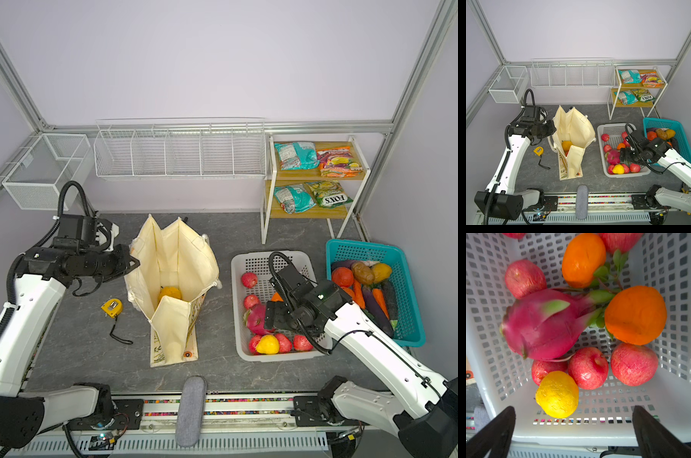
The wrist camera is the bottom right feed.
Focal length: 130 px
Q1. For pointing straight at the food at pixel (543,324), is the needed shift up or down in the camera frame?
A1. Up

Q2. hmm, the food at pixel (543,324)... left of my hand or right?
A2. Left

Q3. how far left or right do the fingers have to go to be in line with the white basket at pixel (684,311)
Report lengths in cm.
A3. Right 11.6cm

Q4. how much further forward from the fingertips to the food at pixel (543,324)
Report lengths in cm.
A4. 7.1cm

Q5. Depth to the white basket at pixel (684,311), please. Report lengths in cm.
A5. 13.0cm

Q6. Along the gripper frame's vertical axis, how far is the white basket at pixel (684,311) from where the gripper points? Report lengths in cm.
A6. Up 5.5cm

